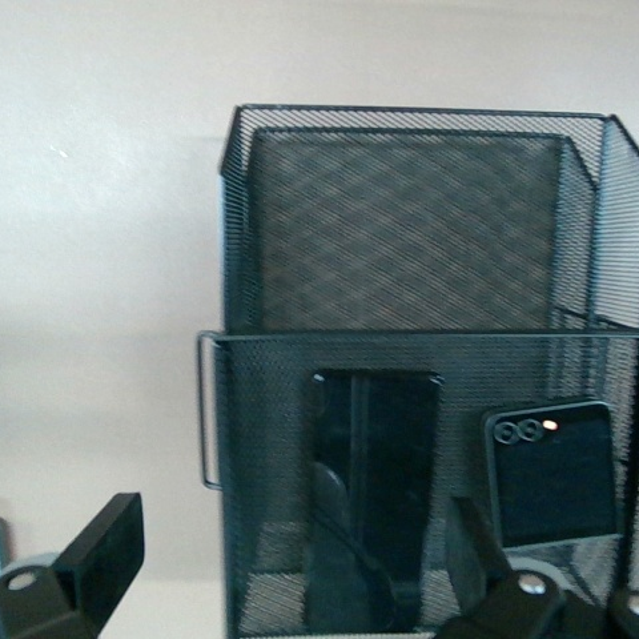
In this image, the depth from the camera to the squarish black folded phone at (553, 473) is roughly 29 cm.
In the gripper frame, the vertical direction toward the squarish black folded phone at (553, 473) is down.
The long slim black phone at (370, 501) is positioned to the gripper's right.
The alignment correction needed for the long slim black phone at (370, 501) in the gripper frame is 3 cm right and 6 cm down.
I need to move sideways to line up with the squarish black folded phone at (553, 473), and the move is 14 cm right.
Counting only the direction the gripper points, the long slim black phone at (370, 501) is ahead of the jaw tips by 12 cm.
